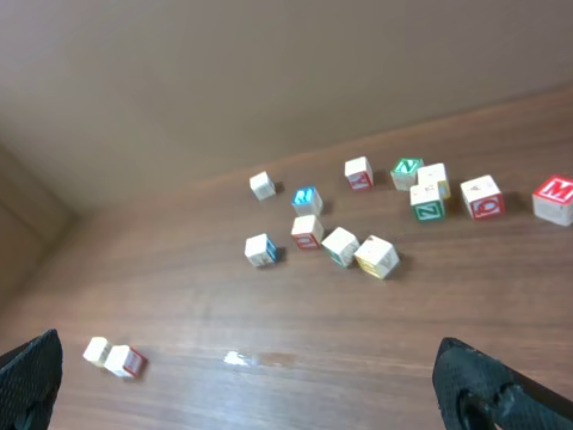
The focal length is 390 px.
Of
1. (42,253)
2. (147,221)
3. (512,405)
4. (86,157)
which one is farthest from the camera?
(42,253)

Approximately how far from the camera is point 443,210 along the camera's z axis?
0.445 metres

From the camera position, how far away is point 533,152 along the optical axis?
45.8cm

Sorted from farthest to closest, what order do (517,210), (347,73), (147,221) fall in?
(147,221)
(347,73)
(517,210)

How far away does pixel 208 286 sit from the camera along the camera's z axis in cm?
55.2

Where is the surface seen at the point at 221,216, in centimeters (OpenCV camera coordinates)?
(-11.4, 0.3, 66.5)

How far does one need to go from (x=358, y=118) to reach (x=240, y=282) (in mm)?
313

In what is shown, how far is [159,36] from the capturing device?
0.589 metres

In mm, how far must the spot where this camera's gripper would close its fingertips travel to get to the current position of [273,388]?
333

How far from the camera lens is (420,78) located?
54.9cm

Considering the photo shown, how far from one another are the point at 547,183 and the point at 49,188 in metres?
1.069

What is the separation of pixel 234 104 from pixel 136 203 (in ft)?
1.263

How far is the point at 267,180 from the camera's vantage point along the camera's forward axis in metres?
0.621

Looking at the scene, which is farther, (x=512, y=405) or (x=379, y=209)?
(x=379, y=209)

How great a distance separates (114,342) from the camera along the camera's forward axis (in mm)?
562

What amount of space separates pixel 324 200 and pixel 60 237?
2.550ft

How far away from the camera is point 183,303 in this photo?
54.9 centimetres

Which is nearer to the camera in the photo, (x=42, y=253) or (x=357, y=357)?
(x=357, y=357)

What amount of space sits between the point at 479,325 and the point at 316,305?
0.531ft

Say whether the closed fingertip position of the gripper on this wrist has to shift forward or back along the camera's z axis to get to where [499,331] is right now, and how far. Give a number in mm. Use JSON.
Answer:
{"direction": "forward", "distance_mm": 246}

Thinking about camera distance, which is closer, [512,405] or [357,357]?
[512,405]

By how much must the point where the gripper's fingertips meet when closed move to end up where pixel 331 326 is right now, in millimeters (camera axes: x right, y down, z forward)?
(56, 83, 321)

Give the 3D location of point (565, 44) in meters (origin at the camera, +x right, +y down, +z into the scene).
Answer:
(0.323, -0.199, 0.482)

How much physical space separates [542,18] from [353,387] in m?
0.457

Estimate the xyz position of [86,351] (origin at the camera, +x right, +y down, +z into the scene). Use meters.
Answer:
(-0.286, 0.196, 0.526)

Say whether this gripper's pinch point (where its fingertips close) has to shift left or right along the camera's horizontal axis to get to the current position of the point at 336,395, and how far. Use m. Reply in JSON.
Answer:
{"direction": "right", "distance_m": 0.054}

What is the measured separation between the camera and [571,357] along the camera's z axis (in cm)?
30.7
